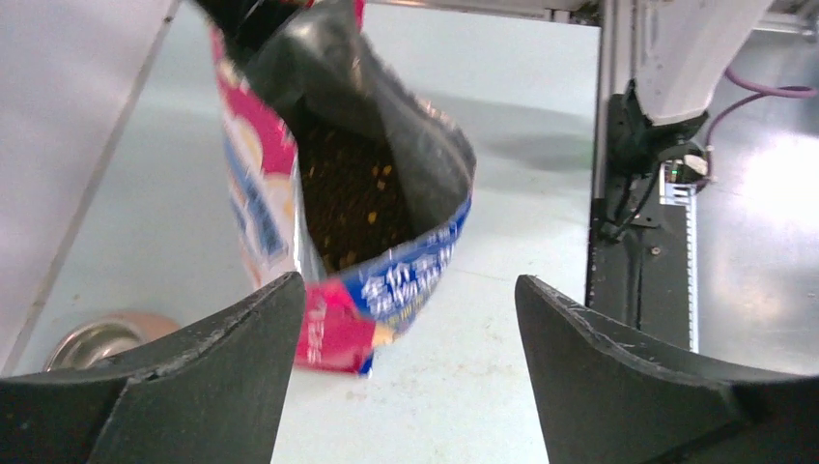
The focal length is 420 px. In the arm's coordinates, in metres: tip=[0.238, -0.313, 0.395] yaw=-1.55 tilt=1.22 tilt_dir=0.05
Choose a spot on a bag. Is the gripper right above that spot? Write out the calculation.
Bag: at (351, 159)
Where the gripper would land: (429, 352)
Offset right in the image ≈ -0.056 m
Offset up in the image ≈ 0.134 m
Image right, in the arm's axes = (cos(yaw), sin(yaw)) = (cos(-1.55), sin(-1.55)) = (0.021, -1.000)
Image up, in the arm's axes = (-sin(yaw), cos(yaw)) = (1.000, 0.021)
Move = offset right × image right + offset up × image up = -0.056 × (0.021, -1.000) + 0.134 × (1.000, 0.021) = (0.133, 0.059) m
Goal = tip + move = (0.238, -0.313) + (0.133, 0.059) = (0.371, -0.254) m
Distance to move = √(0.133² + 0.059²) = 0.145 m
Lined up (within 0.02 m)? 0.145 ≥ 0.02, so no
